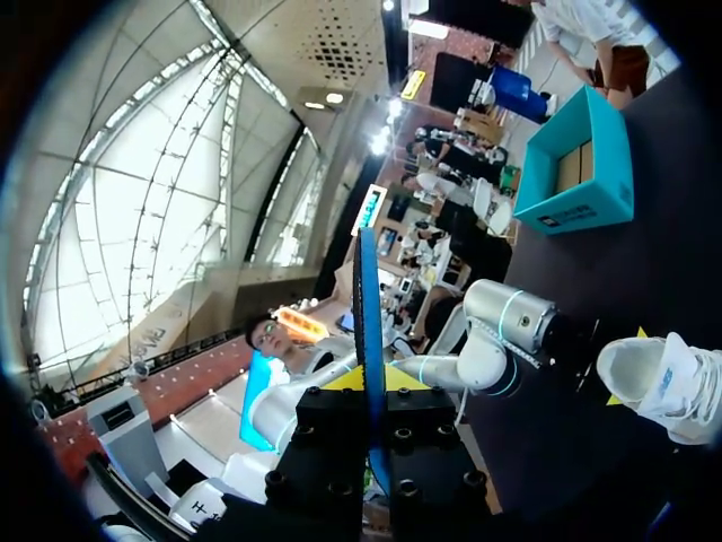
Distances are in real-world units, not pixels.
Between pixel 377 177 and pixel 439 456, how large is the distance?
295.20 inches

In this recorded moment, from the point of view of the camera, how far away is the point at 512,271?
2.589 feet

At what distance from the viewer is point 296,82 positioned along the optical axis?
13.635 ft

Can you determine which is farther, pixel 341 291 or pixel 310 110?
pixel 341 291

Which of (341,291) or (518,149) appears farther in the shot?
(341,291)

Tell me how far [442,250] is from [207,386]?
3.651 m

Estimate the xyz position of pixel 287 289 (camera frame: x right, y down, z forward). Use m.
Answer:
(-2.622, 0.347, 6.610)

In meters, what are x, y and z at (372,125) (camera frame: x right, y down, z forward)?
(-0.113, -4.379, 5.861)

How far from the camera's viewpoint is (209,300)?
4001mm

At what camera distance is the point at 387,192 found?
6974 mm

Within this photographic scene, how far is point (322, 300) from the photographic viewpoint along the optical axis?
7246 mm

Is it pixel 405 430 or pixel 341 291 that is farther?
pixel 341 291

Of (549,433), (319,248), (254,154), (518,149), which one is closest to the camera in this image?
(549,433)

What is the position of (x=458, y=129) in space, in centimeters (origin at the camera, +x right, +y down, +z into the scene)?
(178.4, -323.6, 423.3)

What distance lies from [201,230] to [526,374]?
4836 mm

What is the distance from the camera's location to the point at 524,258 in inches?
28.65

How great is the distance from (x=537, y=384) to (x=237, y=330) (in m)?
5.814

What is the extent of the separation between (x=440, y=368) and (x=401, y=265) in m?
6.477

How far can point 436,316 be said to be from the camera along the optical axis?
151.9cm

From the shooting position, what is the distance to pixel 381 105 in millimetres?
5387

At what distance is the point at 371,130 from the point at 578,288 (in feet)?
23.238

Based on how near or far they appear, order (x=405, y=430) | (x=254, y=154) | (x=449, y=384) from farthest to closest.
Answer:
(x=254, y=154)
(x=449, y=384)
(x=405, y=430)

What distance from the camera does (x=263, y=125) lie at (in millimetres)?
3950
